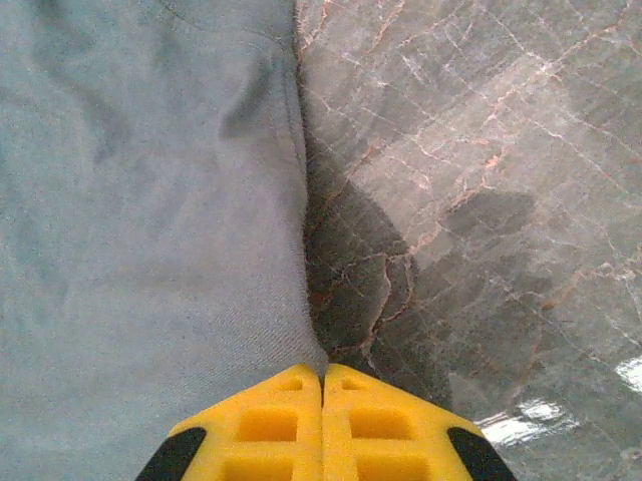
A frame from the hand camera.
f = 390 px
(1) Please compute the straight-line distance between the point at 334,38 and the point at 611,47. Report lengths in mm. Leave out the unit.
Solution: 95
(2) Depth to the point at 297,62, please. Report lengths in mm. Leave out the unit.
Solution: 163
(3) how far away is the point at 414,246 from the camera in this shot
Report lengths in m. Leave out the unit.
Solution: 0.148
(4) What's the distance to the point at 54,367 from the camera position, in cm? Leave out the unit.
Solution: 21.7
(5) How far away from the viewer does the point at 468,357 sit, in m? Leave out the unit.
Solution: 0.142
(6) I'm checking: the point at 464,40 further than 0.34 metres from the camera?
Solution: No.
